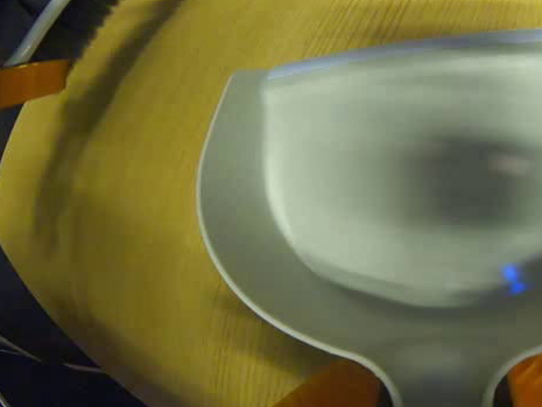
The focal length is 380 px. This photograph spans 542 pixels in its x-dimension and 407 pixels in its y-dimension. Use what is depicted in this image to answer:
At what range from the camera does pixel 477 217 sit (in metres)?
0.129

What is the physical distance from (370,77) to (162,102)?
15.9 centimetres

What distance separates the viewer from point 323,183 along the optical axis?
16.9 centimetres

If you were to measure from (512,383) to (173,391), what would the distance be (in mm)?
190

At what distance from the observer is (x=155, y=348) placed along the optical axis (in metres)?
0.210

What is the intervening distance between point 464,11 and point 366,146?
102mm

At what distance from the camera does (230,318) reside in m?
0.183

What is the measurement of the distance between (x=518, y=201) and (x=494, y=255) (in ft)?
0.088

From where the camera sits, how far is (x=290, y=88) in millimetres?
182

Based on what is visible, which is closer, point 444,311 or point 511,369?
point 511,369

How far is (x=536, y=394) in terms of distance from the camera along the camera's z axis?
2.91 inches

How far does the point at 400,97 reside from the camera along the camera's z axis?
0.498 feet

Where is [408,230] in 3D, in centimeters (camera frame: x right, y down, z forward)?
(5.5, 1.3, 14.4)

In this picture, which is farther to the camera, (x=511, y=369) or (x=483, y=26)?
(x=483, y=26)

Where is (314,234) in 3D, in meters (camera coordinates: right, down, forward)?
(0.019, 0.016, 0.167)

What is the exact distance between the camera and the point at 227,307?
0.185m

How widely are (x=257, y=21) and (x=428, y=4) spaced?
116mm

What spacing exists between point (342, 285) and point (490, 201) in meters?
0.073

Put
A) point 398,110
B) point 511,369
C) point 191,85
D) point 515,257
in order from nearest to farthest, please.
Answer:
point 511,369 < point 515,257 < point 398,110 < point 191,85

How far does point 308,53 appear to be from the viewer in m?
0.197

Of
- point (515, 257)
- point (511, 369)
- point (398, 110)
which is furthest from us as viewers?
point (398, 110)

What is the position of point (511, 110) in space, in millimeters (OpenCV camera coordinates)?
(95, -44, 124)

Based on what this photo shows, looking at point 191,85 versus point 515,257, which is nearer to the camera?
point 515,257
